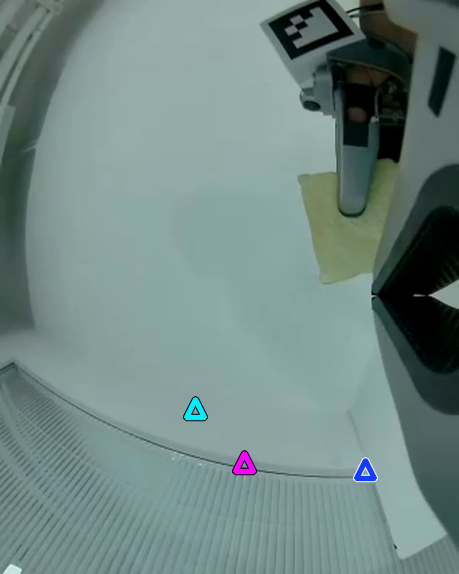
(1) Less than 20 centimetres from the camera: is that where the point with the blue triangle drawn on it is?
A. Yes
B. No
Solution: B.
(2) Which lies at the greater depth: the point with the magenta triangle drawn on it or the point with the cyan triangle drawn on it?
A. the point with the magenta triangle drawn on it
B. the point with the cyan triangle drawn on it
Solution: B.
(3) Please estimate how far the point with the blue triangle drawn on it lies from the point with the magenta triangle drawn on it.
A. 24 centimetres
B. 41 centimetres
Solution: B.
